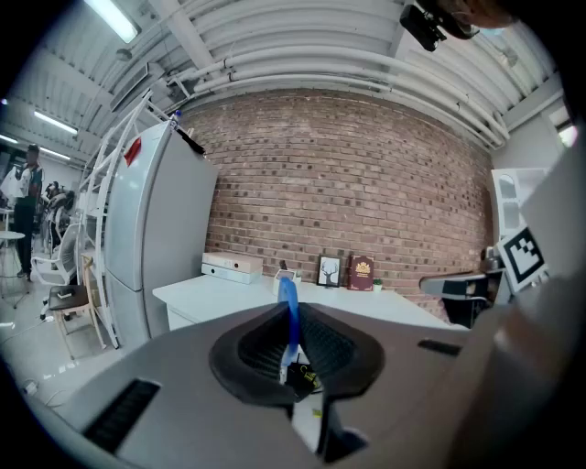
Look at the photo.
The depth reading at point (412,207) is 86.8 cm.
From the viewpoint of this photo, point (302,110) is 101.3 cm away.
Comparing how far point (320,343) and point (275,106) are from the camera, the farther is point (275,106).
